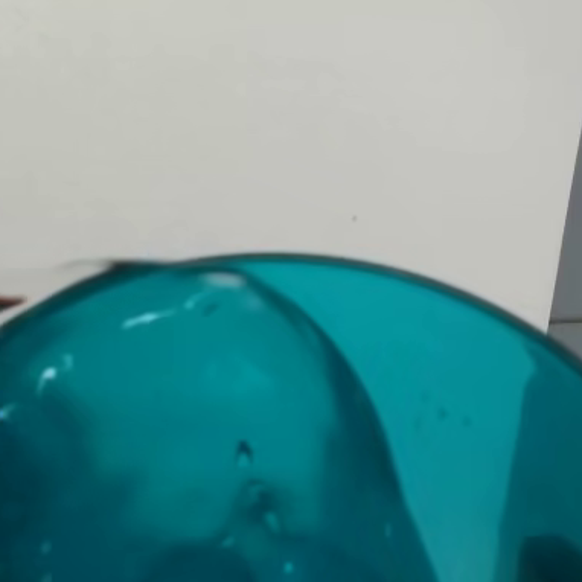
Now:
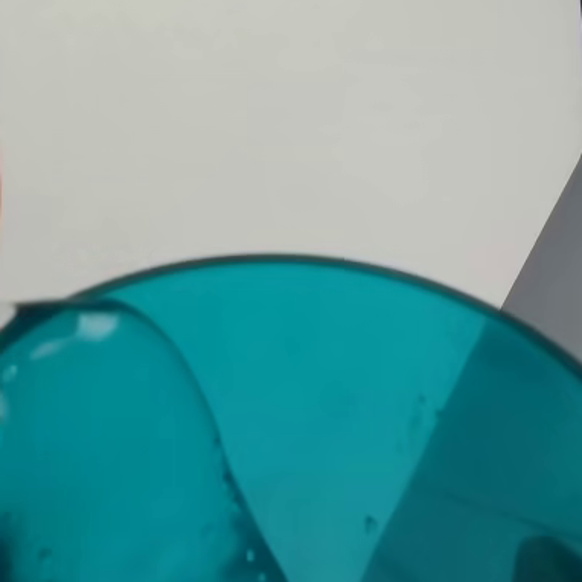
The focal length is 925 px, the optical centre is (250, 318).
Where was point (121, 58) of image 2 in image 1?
[88, 9]
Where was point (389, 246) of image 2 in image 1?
[434, 101]
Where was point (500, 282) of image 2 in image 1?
[573, 101]
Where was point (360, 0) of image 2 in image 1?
out of view
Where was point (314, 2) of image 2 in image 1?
out of view
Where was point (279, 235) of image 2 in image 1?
[312, 126]
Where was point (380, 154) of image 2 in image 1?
[389, 14]
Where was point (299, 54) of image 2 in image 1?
out of view
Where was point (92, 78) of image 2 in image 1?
[67, 37]
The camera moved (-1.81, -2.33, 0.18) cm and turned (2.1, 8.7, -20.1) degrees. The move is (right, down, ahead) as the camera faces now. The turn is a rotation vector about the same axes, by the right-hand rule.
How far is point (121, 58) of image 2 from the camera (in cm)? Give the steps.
Match in image 1: (88, 9)
Lens distortion: small
Without the rotation = (88, 9) rotated by (-2.1, -8.7, 20.1) degrees = (59, -25)
Parallax in y = -25 - 58 = -83 px
Pixels from centre = -25 - 318 = -343 px
Depth = (focal length · move down - pixels from centre · move ahead) / parallax = (925 · (-2.33) - (-343) · 0.18) / (-83) = (-2155.25 - (-61.74)) / (-83) = -2093.51 / (-83) = 25.2 cm
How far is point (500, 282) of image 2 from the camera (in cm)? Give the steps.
Match in image 1: (573, 101)
Lens distortion: small
Without the rotation = (573, 101) rotated by (-2.1, -8.7, 20.1) degrees = (469, 239)
Parallax in y = 239 - 282 = -43 px
Pixels from centre = 239 - 318 = -79 px
Depth = (focal length · move down - pixels from centre · move ahead) / parallax = (925 · (-2.33) - (-79) · 0.18) / (-43) = (-2155.25 - (-14.22)) / (-43) = -2141.03 / (-43) = 49.8 cm
